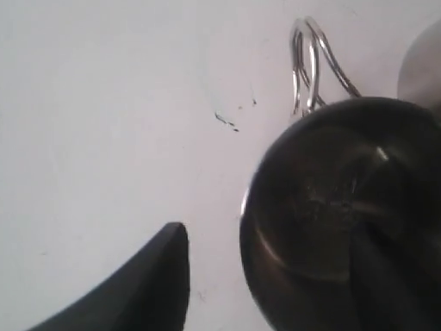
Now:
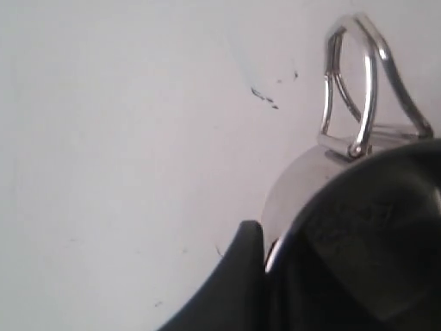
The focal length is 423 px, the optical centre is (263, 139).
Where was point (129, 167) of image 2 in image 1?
[103, 185]
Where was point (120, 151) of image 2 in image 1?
[94, 170]
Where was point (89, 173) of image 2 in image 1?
[65, 191]
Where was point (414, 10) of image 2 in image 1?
[356, 47]
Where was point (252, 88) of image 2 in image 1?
[216, 113]
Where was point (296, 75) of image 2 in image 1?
[255, 102]
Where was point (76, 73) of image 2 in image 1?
[55, 100]
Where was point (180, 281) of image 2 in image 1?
hidden
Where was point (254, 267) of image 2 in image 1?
on the gripper
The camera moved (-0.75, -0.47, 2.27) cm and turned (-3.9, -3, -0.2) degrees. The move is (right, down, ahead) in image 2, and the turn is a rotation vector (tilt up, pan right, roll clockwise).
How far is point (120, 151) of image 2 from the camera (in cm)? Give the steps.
Match in image 1: (94, 170)
Lens distortion: small
Without the rotation = (94, 170) rotated by (3.9, 3, 0.2) degrees = (120, 140)
Parallax in y = 140 − 151 = -11 px
Pixels from centre = 140 − 139 = 1 px
Depth = (focal length × move down − pixels from centre × move ahead) / parallax = (423 × (-0.47) − 1 × 2.27) / (-11) = (-198.81 − 2.27) / (-11) = -201.08 / (-11) = 18.3 cm
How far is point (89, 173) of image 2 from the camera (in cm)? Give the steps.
Match in image 1: (65, 191)
Lens distortion: small
Without the rotation = (65, 191) rotated by (3.9, 3, 0.2) degrees = (92, 160)
Parallax in y = 160 − 173 = -13 px
Pixels from centre = 160 − 139 = 21 px
Depth = (focal length × move down − pixels from centre × move ahead) / parallax = (423 × (-0.47) − 21 × 2.27) / (-13) = (-198.81 − 47.67) / (-13) = -246.48 / (-13) = 19.0 cm
